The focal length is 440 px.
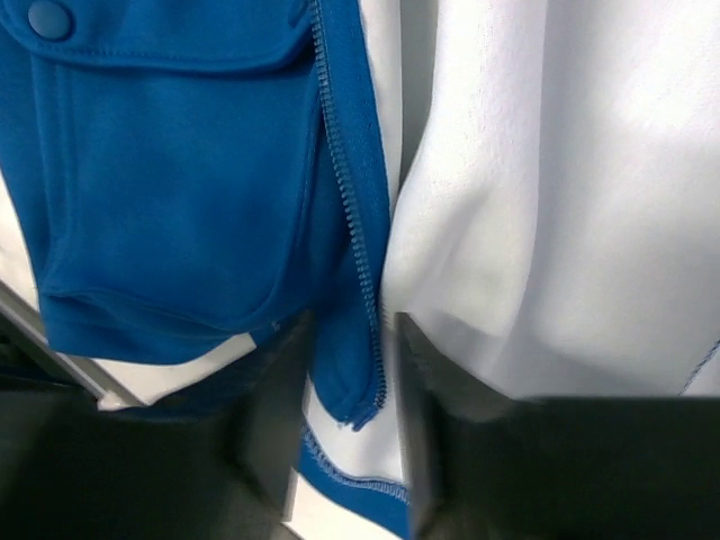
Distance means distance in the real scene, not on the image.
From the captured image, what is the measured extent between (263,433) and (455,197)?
0.273 feet

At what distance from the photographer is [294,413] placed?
10.3cm

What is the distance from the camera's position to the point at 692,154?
0.13 meters

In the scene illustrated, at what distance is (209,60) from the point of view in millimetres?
166

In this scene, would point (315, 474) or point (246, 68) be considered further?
point (315, 474)

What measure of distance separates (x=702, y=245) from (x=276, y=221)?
143mm

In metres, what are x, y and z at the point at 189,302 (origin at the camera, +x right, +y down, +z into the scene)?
(-0.077, 0.015, 0.188)

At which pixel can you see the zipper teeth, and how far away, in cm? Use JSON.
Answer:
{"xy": [349, 203], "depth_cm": 14.0}

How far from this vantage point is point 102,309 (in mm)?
203

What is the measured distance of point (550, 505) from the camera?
0.095ft

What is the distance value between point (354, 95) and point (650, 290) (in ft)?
0.38

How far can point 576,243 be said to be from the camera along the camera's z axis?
0.509ft

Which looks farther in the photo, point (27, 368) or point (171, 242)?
point (27, 368)

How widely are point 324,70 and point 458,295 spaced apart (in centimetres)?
8.4

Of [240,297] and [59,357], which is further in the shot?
[59,357]

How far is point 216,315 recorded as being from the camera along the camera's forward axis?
0.18 m

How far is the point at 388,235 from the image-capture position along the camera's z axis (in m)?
0.14

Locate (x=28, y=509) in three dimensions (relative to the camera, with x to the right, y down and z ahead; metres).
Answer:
(-0.023, 0.016, 0.030)
